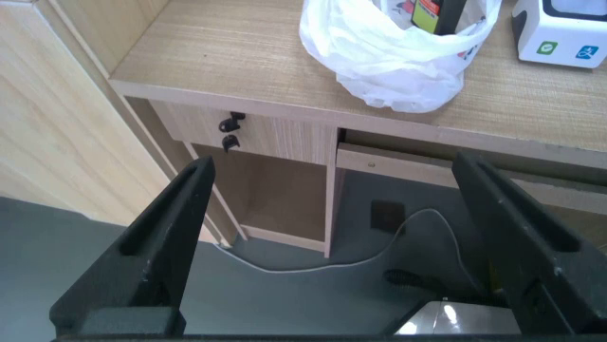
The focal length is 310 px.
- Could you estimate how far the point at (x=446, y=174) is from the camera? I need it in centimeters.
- 46.5 centimeters
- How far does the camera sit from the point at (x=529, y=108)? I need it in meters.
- 0.377 meters
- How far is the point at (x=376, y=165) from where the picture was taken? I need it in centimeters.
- 49.1 centimeters
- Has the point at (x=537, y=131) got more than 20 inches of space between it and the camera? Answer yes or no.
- no
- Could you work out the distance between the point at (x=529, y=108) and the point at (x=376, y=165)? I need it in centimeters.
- 21.2 centimeters
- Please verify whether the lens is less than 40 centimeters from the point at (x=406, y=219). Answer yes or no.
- no
